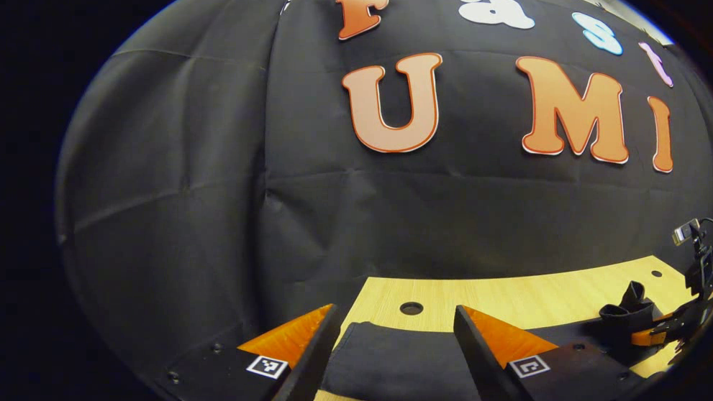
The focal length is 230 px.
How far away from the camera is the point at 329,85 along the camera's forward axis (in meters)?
0.524

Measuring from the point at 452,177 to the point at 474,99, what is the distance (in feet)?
0.693

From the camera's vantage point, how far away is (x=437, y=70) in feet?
1.398

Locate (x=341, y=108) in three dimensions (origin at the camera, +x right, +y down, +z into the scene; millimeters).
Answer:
(-45, -257, 531)

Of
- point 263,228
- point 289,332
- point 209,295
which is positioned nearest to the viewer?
point 289,332

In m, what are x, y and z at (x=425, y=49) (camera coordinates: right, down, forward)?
(0.143, -0.417, 0.422)

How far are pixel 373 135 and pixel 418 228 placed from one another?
0.275 m

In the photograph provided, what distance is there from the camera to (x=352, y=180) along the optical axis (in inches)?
21.98

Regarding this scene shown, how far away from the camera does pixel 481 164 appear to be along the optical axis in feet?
1.455

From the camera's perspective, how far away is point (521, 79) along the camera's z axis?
357mm

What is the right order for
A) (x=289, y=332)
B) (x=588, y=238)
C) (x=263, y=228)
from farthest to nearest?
(x=263, y=228) > (x=588, y=238) > (x=289, y=332)

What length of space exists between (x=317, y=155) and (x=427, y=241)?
0.367m

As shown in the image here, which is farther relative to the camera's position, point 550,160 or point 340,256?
point 340,256

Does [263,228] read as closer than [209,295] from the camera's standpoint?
No

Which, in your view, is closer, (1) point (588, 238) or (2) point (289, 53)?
(1) point (588, 238)

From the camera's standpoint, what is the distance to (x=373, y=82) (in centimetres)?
48.9

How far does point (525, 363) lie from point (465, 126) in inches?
19.64

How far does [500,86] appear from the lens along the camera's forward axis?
38.3cm

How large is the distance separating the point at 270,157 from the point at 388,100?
361 mm

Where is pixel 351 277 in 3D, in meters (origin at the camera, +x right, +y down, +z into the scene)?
(-0.020, 0.247, 0.619)

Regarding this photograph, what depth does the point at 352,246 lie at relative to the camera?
0.591m

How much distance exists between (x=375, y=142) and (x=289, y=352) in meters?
0.508

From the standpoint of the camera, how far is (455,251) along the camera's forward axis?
50.6 cm
